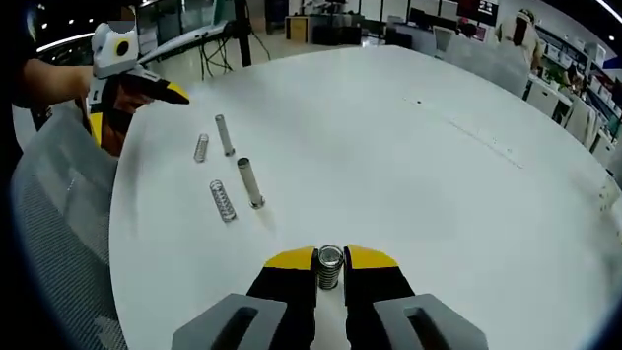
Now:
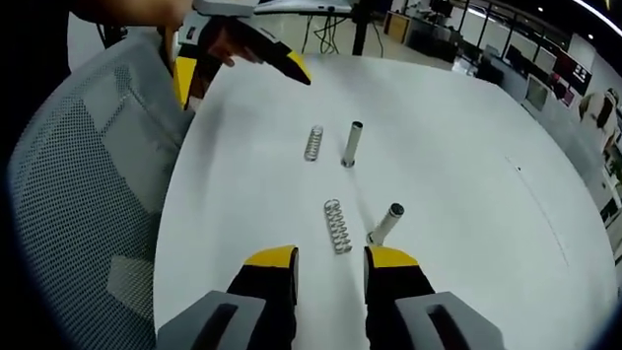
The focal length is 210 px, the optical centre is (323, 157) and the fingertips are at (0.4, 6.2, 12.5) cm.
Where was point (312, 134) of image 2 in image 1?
[199, 141]
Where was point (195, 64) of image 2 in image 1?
[102, 116]
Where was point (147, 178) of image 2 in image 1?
[94, 232]
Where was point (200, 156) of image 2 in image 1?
[127, 191]
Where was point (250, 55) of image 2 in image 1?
[145, 98]
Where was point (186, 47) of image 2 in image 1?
[94, 106]
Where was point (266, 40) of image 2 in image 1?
[151, 82]
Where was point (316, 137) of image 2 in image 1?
[203, 142]
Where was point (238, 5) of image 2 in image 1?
[123, 62]
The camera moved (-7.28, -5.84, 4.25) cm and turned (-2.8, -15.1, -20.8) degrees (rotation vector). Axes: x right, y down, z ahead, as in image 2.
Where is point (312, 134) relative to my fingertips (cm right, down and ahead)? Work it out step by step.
Match in image 1: (199, 141)
Lens distortion: too large to triangulate
Depth by eye ≈ 27.4 cm
Right of the camera = (x - centre x) * depth / focal length = (312 - 323) * 27.4 / 210 = -1.4 cm
Down from the camera = (y - centre y) * depth / focal length = (134 - 157) * 27.4 / 210 = -3.0 cm
Offset = (right, down, depth) - fingertips = (-1.4, -3.0, 27.4) - (0.4, 6.2, 12.5) = (-1.8, -9.2, 14.9) cm
Between the fingers? no
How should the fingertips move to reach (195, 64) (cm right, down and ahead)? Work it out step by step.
Match in image 1: (102, 116)
Lens distortion: too large to triangulate
Depth by eye ≈ 14.5 cm
Right of the camera ≈ -11.2 cm
Down from the camera ≈ -8.1 cm
Offset = (right, down, depth) - fingertips = (-11.2, -8.1, 14.5) - (0.4, 6.2, 12.5) = (-11.6, -14.3, 2.0) cm
Between the fingers? no
